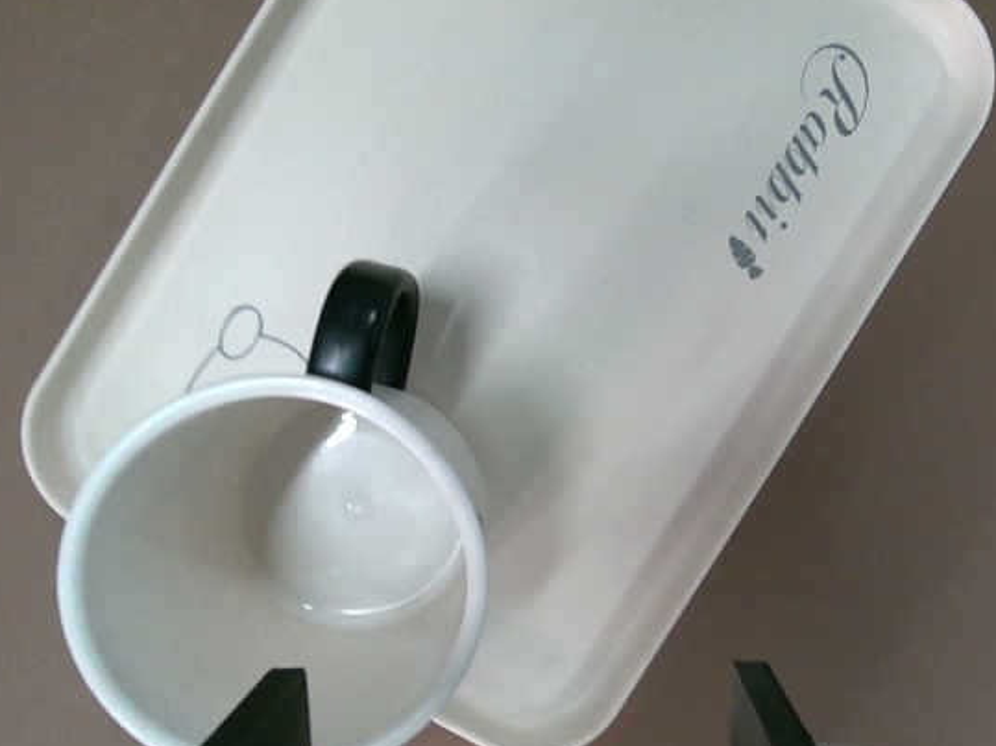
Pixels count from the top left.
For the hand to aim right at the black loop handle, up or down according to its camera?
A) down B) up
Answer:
B
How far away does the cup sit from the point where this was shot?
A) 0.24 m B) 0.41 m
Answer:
A
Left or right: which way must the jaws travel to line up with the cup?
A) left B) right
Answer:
A
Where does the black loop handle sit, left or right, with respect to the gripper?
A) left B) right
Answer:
A
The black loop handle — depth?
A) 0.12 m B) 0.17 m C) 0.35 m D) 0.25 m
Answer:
B
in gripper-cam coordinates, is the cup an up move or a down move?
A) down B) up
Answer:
B
